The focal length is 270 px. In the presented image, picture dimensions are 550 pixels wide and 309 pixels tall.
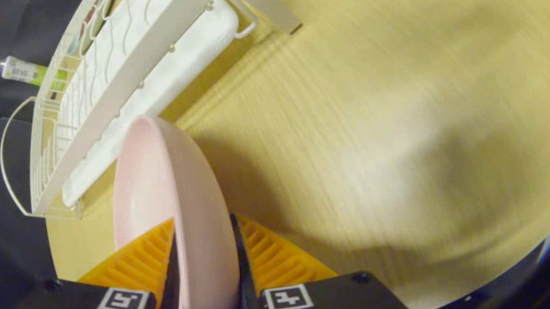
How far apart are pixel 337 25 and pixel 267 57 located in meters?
0.056

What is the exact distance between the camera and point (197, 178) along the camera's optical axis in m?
0.117

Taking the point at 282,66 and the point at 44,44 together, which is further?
the point at 44,44

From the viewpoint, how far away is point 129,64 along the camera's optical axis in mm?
121

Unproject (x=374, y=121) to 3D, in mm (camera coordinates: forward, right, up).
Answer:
(132, 53, 17)

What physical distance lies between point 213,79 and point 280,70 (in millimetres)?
64

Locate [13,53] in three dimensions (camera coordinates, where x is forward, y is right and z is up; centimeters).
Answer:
(48.5, -84.3, 35.8)

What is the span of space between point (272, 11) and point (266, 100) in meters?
0.065

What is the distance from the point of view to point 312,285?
0.252 ft

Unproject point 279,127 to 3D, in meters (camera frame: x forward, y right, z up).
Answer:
(0.165, 0.003, 0.019)

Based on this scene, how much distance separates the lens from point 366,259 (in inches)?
5.03

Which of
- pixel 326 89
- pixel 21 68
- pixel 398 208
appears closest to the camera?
pixel 398 208

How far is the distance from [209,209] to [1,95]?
113.2cm

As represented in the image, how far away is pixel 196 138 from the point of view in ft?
0.687

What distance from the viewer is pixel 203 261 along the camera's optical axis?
8.8 cm

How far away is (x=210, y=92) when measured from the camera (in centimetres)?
20.2

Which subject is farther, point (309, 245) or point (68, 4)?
point (68, 4)

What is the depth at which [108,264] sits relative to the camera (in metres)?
0.084

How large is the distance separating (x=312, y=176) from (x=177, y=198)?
0.078 metres

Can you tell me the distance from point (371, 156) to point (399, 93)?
0.129 ft

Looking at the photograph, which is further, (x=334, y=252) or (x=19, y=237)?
(x=19, y=237)

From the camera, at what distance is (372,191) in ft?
0.430

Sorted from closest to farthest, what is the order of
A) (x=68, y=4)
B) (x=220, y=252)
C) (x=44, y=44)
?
(x=220, y=252) → (x=68, y=4) → (x=44, y=44)
